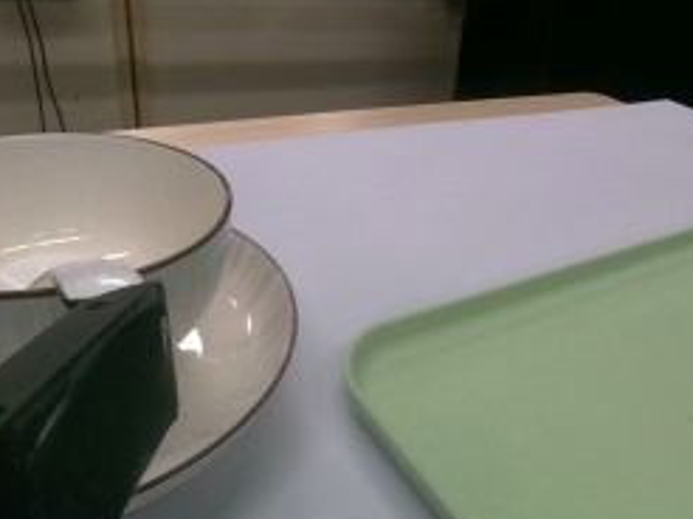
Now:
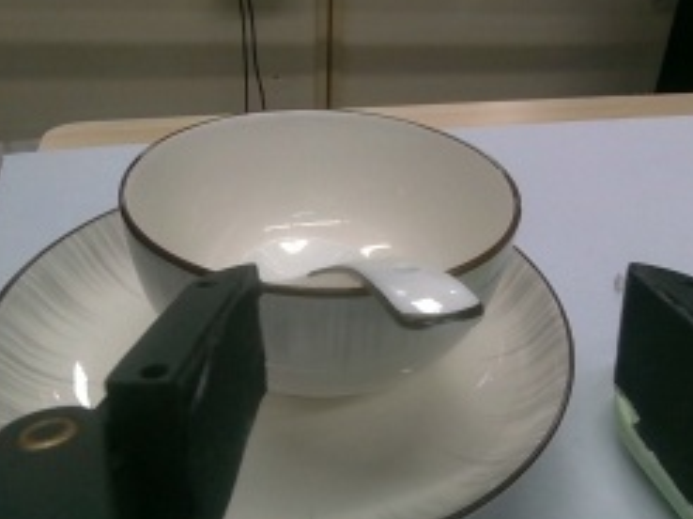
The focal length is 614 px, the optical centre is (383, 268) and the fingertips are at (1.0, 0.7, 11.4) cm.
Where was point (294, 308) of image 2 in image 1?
out of view
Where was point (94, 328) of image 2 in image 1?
out of view
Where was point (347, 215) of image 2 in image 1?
[90, 230]
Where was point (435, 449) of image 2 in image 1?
[178, 430]
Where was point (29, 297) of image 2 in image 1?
out of view
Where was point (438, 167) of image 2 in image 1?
[170, 177]
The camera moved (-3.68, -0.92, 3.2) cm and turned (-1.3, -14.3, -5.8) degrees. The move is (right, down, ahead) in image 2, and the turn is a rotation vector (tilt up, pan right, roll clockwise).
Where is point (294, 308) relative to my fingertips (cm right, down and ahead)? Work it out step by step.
In image 1: out of view, so can't triangulate
Depth by eye ≈ 14.1 cm
Right of the camera = (x − centre x) × depth / focal length = (294 − 383) × 14.1 / 614 = -2.0 cm
Down from the camera = (y − centre y) × depth / focal length = (308 − 268) × 14.1 / 614 = 0.9 cm
Offset = (right, down, depth) − fingertips = (-2.0, 0.9, 14.1) − (1.0, 0.7, 11.4) = (-3.0, 0.2, 2.7) cm
Between the fingers? no
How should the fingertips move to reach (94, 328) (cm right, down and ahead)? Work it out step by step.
In image 1: out of view, so can't triangulate
Depth by eye ≈ 20.8 cm
Right of the camera = (x − centre x) × depth / focal length = (94 − 383) × 20.8 / 614 = -9.8 cm
Down from the camera = (y − centre y) × depth / focal length = (328 − 268) × 20.8 / 614 = 2.0 cm
Offset = (right, down, depth) − fingertips = (-9.8, 2.0, 20.8) − (1.0, 0.7, 11.4) = (-10.8, 1.3, 9.4) cm
Between the fingers? no
